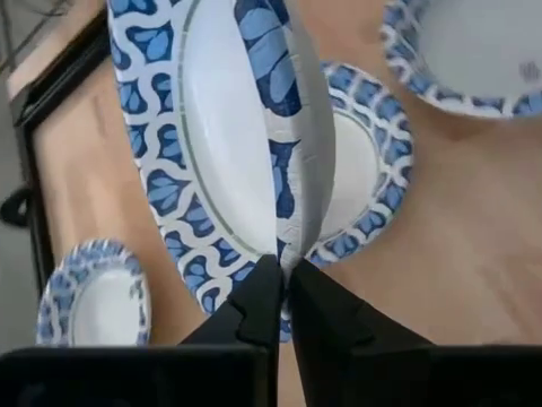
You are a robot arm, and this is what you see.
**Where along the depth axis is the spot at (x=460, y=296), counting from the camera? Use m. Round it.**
Approximately 0.28 m.

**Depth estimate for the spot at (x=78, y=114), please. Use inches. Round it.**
It's about 22 in away.

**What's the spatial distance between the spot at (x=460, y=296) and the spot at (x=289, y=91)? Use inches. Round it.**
Approximately 10 in.

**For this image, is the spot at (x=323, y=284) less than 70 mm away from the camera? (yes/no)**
no

